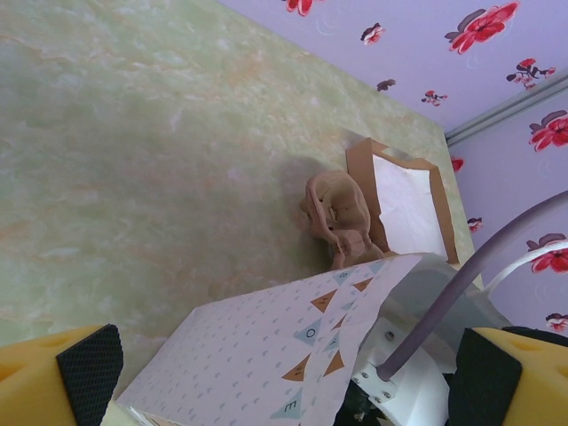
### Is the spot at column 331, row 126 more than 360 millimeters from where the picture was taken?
Yes.

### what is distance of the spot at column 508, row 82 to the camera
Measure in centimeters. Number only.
77.7

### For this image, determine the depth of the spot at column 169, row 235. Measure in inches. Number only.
15.0

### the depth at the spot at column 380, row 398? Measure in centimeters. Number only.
18.2

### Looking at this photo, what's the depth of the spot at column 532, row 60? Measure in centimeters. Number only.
72.1

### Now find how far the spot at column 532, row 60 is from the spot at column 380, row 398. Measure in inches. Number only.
32.5

